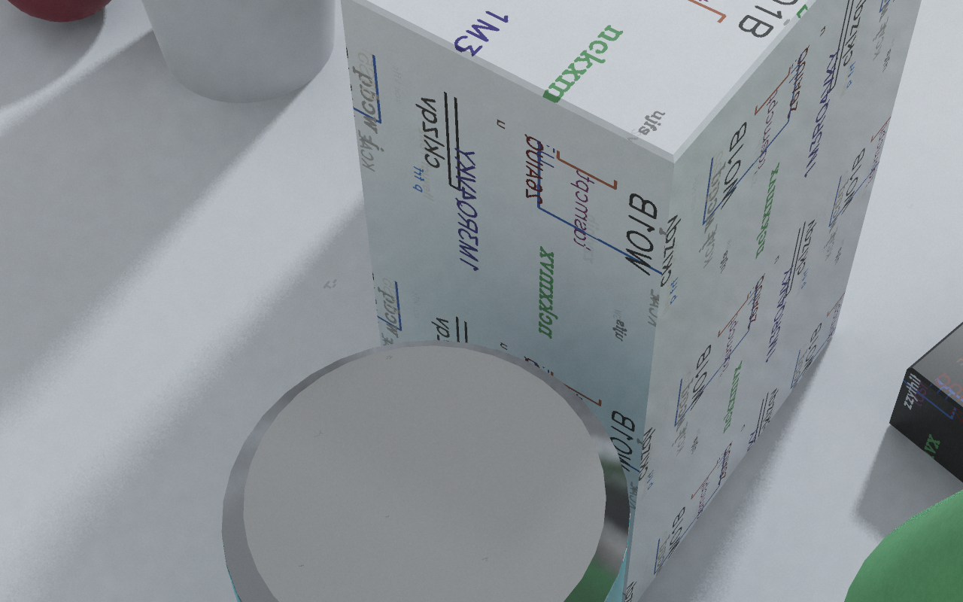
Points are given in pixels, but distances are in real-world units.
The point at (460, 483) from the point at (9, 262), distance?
about 9.0 inches
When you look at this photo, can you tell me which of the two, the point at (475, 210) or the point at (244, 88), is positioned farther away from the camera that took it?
the point at (244, 88)
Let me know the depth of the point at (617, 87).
about 10.3 inches
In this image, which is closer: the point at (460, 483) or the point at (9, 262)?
the point at (460, 483)
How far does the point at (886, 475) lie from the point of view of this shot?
about 15.9 inches
